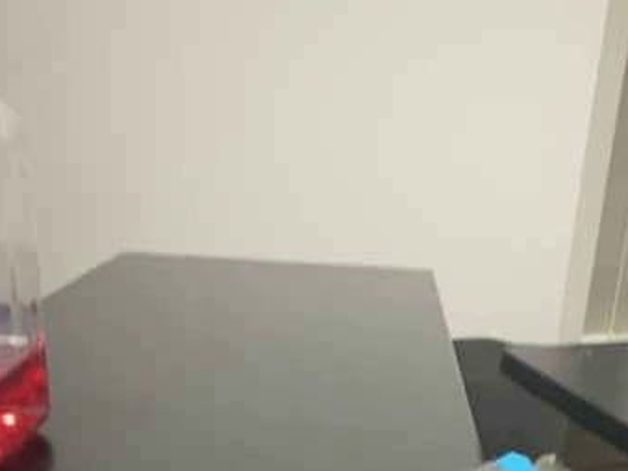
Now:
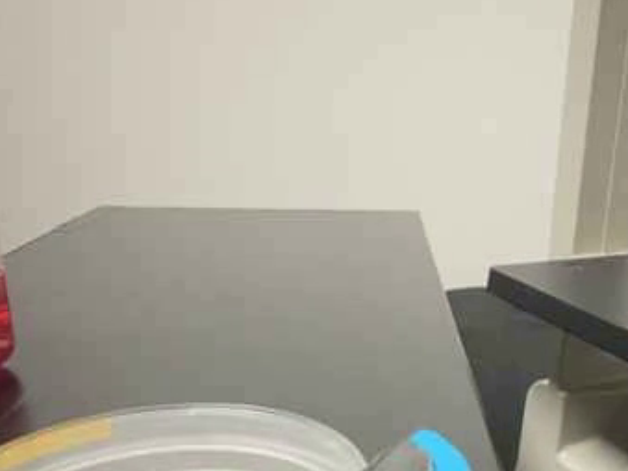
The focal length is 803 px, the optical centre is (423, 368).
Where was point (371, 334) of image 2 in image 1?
[387, 409]
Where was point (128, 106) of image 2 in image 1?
[154, 146]
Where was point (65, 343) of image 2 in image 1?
[95, 406]
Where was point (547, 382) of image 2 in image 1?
[553, 459]
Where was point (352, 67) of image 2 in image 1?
[374, 120]
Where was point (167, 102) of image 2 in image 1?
[192, 144]
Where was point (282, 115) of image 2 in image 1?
[302, 162]
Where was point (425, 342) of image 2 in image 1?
[438, 420]
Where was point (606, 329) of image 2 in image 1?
[614, 424]
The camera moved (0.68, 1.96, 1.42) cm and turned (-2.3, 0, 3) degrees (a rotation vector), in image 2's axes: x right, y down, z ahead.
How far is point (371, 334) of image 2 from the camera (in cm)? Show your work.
In image 1: (387, 409)
Lens distortion: small
With the camera's turn undone = (387, 409) rotated by (2.3, 0, -3) degrees = (388, 379)
Parallax in y = 379 - 334 = 45 px
Pixels from centre = 379 - 368 = 11 px
Depth = (focal length · move down - pixels from centre · move ahead) / parallax = (803 · 1.96 - 11 · 1.42) / 45 = (1573.88 - 15.62) / 45 = 1558.26 / 45 = 34.6 cm
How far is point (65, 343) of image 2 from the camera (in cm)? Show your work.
In image 1: (95, 406)
Lens distortion: small
With the camera's turn undone = (95, 406) rotated by (2.3, 0, -3) degrees = (97, 391)
Parallax in y = 391 - 343 = 48 px
Pixels from centre = 391 - 368 = 23 px
Depth = (focal length · move down - pixels from centre · move ahead) / parallax = (803 · 1.96 - 23 · 1.42) / 48 = (1573.88 - 32.66) / 48 = 1541.22 / 48 = 32.1 cm
